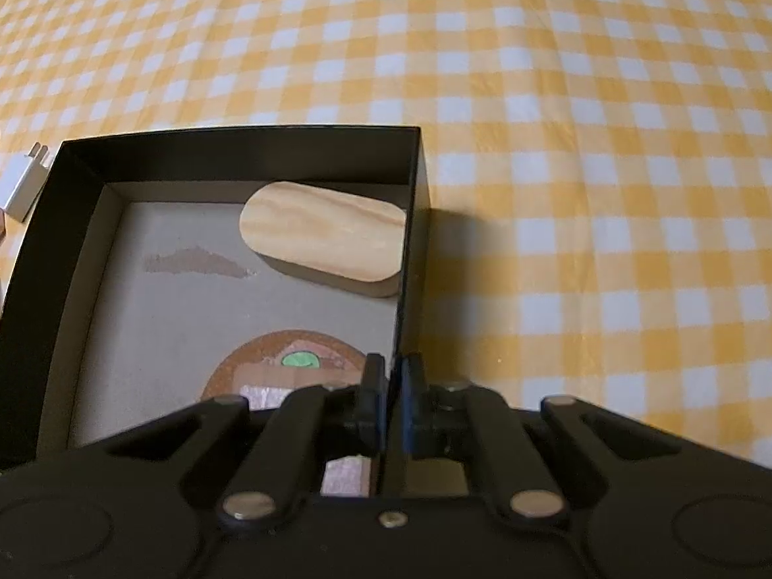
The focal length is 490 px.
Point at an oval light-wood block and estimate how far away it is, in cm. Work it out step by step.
Pixel: (325, 238)
Edges: (313, 280), (332, 190)
Size in the image = √((332 − 313)² + (280 − 190)²) = 92 px
Actual size ≈ 4.3 cm
Depth = focal length × actual size / size in the image = 490 × 4.3 / 92 = 22.9 cm
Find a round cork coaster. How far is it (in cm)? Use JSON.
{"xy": [269, 356], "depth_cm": 21.8}
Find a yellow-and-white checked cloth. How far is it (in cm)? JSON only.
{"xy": [585, 83], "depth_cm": 27.1}
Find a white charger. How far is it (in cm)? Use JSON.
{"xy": [20, 188], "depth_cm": 28.6}
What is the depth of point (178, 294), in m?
0.247
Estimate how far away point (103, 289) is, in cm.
25.5
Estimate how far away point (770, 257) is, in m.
0.211
